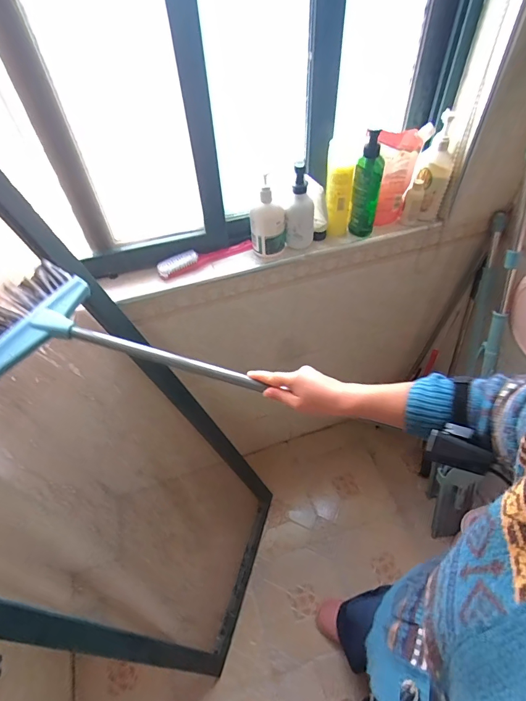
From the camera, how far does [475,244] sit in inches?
40.71

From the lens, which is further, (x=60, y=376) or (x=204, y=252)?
(x=204, y=252)

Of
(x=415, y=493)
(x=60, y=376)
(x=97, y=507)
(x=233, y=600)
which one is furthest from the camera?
(x=415, y=493)

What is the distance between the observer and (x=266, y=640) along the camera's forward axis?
3.926 feet

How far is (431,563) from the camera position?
0.540 metres

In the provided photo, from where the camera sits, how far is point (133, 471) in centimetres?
88.2

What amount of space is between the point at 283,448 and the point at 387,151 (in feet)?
3.739

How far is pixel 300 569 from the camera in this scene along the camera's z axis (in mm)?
1321

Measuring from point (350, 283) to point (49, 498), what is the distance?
2.729 ft

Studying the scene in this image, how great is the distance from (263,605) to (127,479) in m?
0.738

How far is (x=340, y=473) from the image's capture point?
4.961 ft

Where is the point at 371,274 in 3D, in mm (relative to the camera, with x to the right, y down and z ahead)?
(287, -202, 998)

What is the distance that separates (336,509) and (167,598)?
0.708 metres

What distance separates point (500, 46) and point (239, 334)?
2.737ft

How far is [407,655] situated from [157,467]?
0.699m

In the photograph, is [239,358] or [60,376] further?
[239,358]

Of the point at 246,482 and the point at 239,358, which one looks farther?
the point at 246,482

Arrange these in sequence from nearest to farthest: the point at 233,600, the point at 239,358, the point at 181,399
the point at 181,399, the point at 239,358, the point at 233,600

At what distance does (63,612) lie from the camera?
0.721 meters

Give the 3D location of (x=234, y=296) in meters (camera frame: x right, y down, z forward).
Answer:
(-0.071, -0.134, 0.937)

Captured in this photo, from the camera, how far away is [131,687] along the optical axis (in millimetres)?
1151

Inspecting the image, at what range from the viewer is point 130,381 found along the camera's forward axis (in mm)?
847

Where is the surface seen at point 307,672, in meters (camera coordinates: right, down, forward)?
(0.137, 0.984, 1.150)
